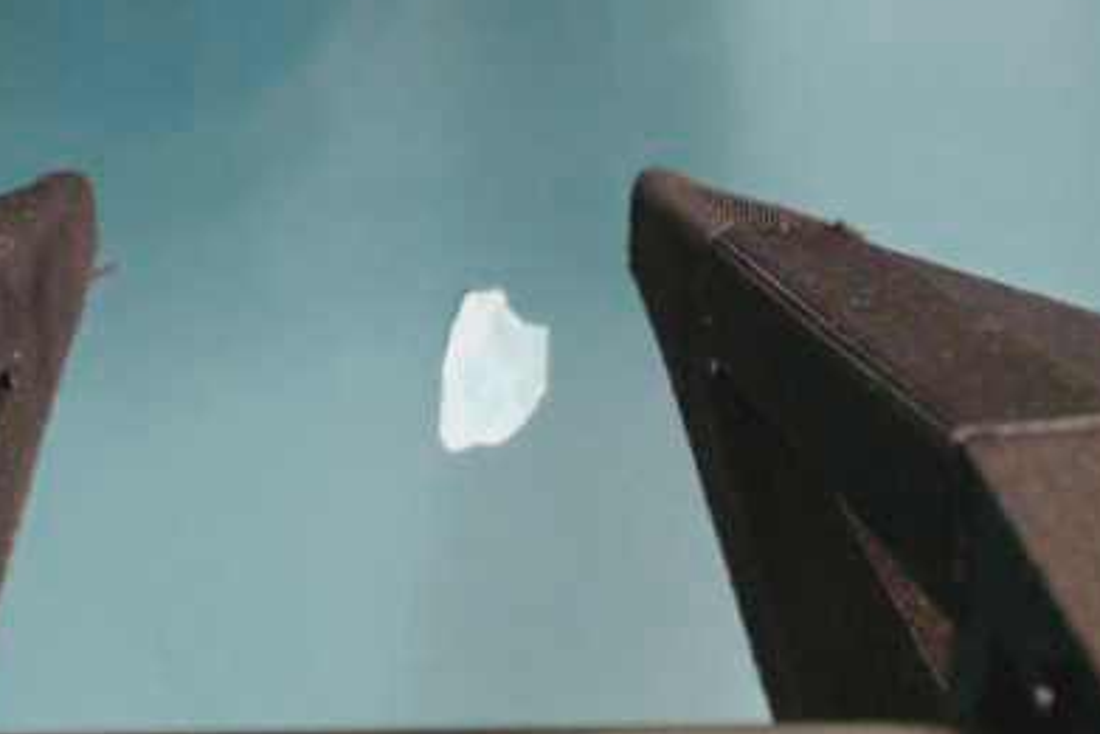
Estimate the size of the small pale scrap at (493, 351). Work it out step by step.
Actual size ≈ 1.8 cm
Endpoints: (493, 288), (493, 448)
Size in pixels = 448 - 288 = 160 px
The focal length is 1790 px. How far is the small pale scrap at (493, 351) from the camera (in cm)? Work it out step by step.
Depth = focal length * actual size / size in pixels = 1790 * 1.8 / 160 = 20.1 cm
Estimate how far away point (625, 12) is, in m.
0.206
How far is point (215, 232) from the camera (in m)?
0.205
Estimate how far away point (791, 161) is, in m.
0.204
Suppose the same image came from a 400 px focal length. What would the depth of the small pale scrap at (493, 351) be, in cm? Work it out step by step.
Depth = focal length * actual size / size in pixels = 400 * 1.8 / 160 = 4.5 cm
